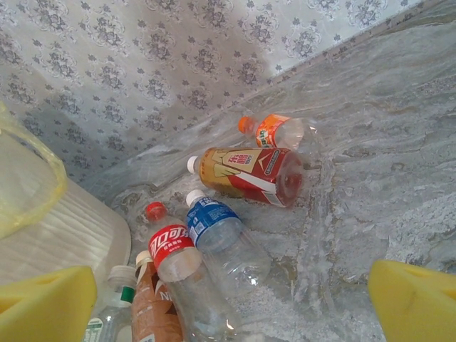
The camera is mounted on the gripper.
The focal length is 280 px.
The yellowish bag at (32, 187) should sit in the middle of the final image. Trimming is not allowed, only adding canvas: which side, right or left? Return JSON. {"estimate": "left"}
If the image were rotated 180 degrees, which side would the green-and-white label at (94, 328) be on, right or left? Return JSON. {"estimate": "right"}
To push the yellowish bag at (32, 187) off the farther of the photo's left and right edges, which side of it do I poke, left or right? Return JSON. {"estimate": "left"}
